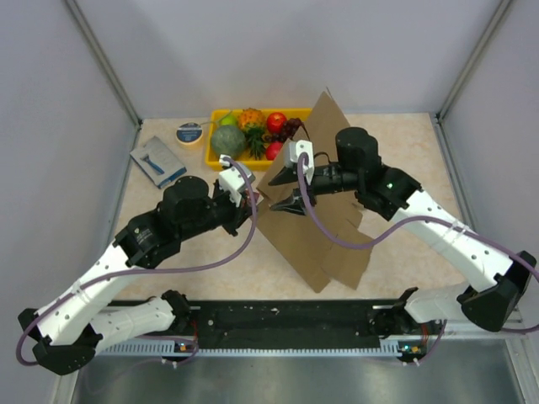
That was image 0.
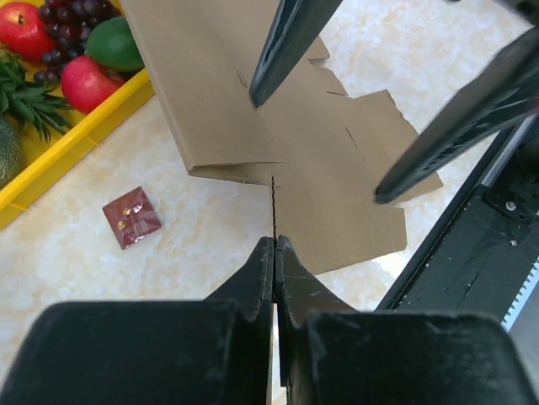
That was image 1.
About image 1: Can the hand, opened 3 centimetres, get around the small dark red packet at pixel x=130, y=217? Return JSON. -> {"estimate": false}
